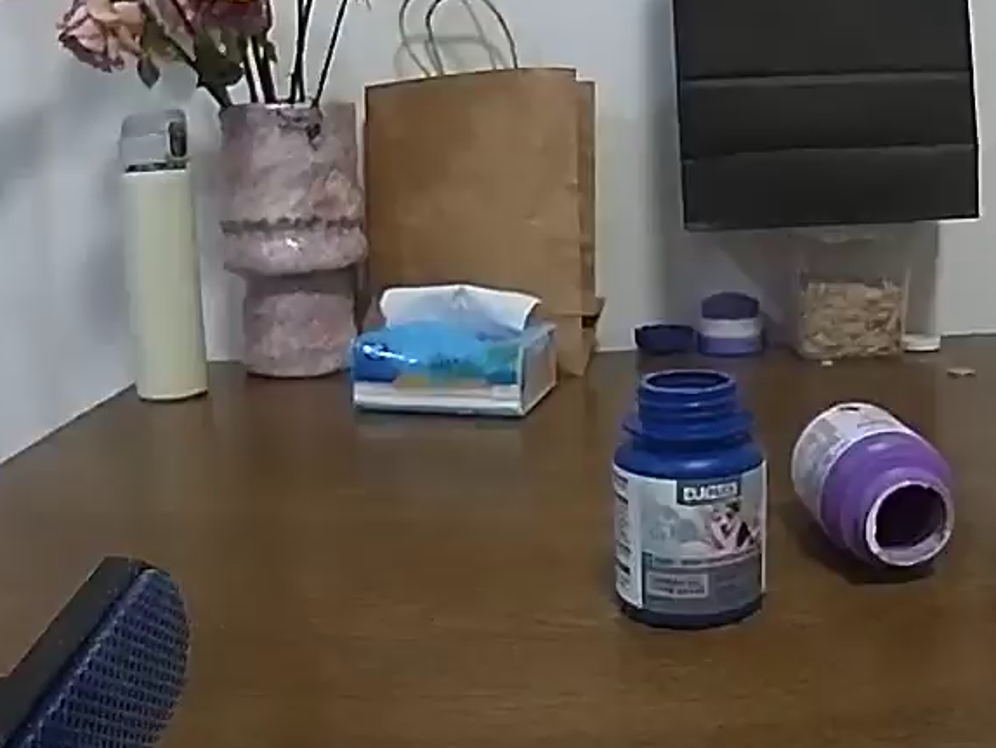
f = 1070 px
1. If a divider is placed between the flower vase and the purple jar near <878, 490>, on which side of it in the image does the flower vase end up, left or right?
Left
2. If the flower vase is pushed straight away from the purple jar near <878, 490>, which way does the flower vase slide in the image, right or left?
Left
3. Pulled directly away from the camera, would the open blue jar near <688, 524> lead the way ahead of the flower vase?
No
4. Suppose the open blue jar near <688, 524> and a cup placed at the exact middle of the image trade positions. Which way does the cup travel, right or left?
Right
